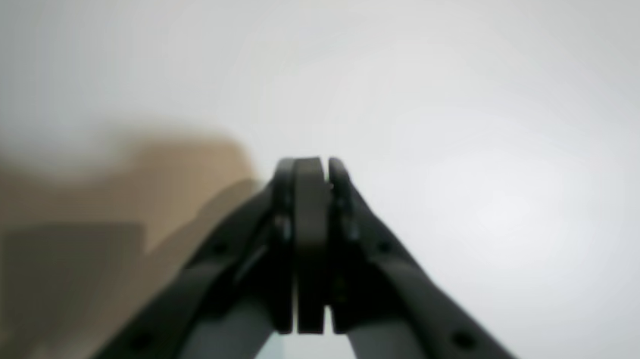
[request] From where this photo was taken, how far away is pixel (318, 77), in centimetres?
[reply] The depth is 15.2 cm.
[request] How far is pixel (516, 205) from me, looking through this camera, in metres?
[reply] That's 0.160 m.
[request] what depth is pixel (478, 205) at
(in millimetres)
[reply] Around 159 mm.
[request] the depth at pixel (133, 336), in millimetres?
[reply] Roughly 61 mm.
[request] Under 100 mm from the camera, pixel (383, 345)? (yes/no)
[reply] Yes.
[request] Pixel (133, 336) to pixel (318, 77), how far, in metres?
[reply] Approximately 0.113 m.
